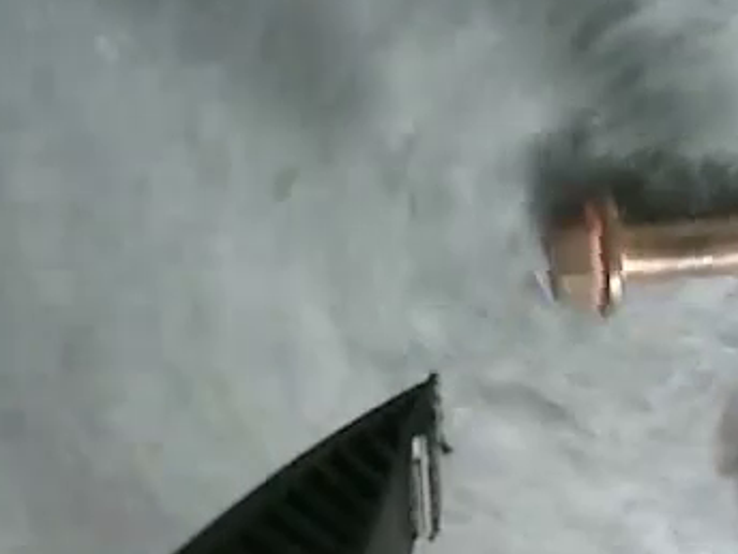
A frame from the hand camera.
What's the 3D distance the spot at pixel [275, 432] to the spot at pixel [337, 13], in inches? About 2.8in, straight-line.
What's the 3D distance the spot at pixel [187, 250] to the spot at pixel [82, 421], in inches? About 1.4in, straight-line.
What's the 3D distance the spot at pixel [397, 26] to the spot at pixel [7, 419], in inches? About 3.7in, straight-line.
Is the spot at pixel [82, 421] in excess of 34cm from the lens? no
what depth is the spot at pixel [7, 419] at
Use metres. Somewhere near 0.172m.
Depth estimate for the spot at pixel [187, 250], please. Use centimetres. Maybe 15.8cm.
